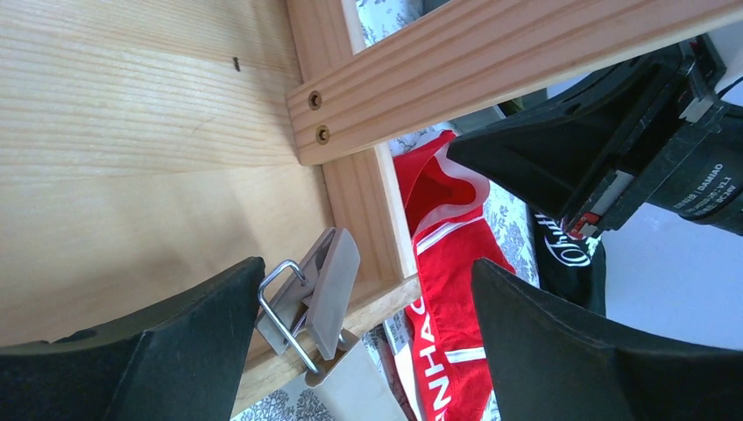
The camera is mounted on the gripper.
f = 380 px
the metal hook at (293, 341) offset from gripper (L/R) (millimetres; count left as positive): 28
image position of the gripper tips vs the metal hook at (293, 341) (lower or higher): higher
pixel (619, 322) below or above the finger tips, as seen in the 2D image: below
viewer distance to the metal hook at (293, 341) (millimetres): 144
